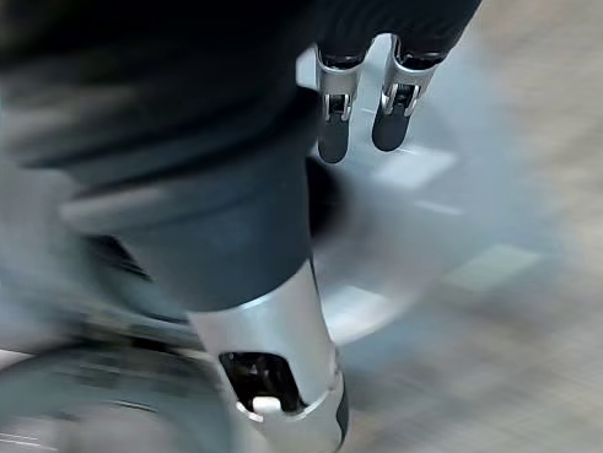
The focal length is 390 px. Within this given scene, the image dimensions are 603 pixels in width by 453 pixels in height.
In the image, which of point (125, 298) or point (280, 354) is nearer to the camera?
point (280, 354)

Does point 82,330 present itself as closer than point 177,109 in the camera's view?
No

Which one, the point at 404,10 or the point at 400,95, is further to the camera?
the point at 400,95

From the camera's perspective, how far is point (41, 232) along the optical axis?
32.8 centimetres

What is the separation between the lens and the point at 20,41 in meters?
0.050

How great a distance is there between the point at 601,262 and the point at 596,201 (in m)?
0.093

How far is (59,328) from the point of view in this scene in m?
0.417

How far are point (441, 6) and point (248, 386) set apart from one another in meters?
0.134

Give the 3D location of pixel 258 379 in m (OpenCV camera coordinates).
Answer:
(-0.016, 0.057, 0.141)

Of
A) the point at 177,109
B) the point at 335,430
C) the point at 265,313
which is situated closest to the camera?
the point at 177,109

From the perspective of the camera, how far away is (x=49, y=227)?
32.9 centimetres

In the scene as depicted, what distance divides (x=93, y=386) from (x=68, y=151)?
0.461 m

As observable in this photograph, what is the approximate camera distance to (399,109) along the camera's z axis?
147 mm

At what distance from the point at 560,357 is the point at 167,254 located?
59.4cm

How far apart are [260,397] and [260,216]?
105 millimetres

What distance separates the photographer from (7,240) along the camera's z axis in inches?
12.54

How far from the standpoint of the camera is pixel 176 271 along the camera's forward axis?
9.6cm

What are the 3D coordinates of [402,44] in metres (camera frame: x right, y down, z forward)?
(0.027, -0.050, 0.110)

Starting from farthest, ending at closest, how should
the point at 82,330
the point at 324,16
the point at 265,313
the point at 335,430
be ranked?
the point at 82,330 → the point at 335,430 → the point at 265,313 → the point at 324,16

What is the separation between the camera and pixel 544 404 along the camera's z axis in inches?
19.71

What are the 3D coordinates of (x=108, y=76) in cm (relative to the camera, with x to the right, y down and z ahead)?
(-2.6, -2.0, 5.3)

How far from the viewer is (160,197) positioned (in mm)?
67

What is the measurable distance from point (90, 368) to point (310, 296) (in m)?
0.405
